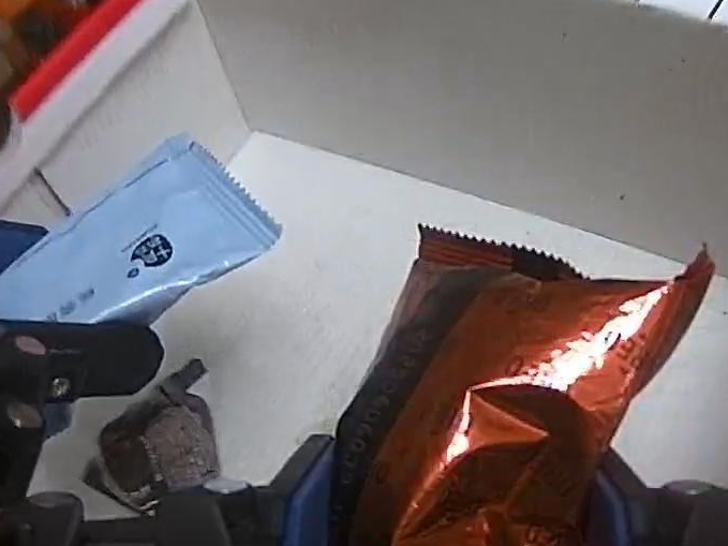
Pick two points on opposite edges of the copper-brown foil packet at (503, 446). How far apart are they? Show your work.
True span ≈ 4.1 cm
Edge pixels: (356, 394), (591, 478)
Span in pixels = √((591 − 356)² + (478 − 394)²) = 250 px
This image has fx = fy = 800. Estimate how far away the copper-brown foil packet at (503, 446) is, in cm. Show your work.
Distance from the camera = focal length × true span ÷ span in pixels = 800 × 4.1 ÷ 250 = 13.1 cm
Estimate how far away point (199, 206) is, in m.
0.20
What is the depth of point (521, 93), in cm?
26.0
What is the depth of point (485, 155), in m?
0.29
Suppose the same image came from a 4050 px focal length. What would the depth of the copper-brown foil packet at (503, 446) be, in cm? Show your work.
Distance from the camera = focal length × true span ÷ span in pixels = 4050 × 4.1 ÷ 250 = 66.4 cm
